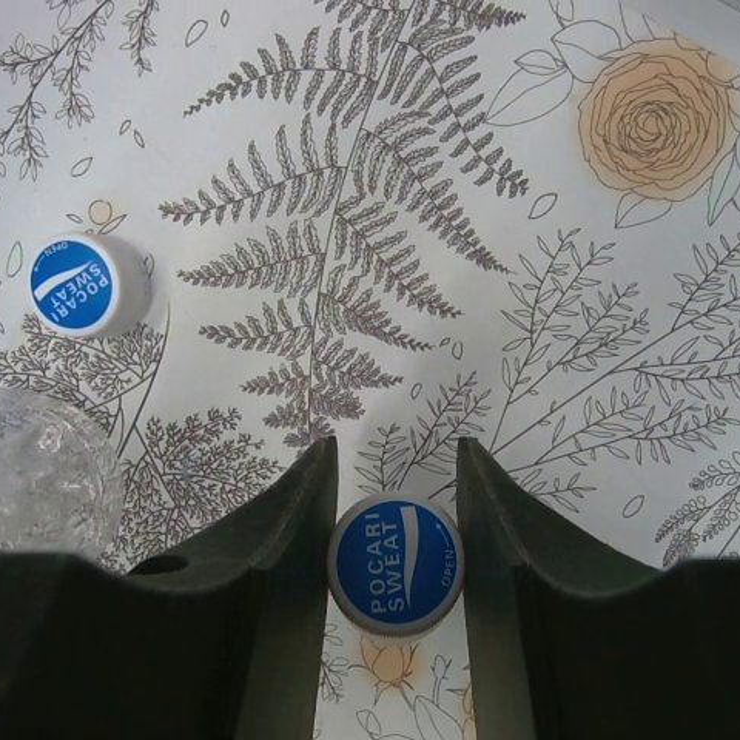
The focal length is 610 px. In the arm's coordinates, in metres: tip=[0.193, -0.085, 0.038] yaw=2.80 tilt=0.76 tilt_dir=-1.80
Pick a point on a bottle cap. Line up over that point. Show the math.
Bottle cap: pixel (398, 568)
Spot straight below the gripper: (398, 454)
Error right in the image ≈ 0.004 m
Error up in the image ≈ -0.014 m
Image right, in the arm's axes = (cos(yaw), sin(yaw)) = (cos(2.80), sin(2.80)) = (-0.942, 0.335)
Image up, in the arm's axes = (-sin(yaw), cos(yaw)) = (-0.335, -0.942)
Move = error right × image right + error up × image up = 0.004 × (-0.942, 0.335) + (-0.014) × (-0.335, -0.942) = (0.001, 0.015) m
New position = tip + move = (0.193, -0.085) + (0.001, 0.015) = (0.194, -0.070) m
Distance to move = √(0.001² + 0.015²) = 0.015 m
Lined up already (within 0.02 m)? 0.015 < 0.02, so yes
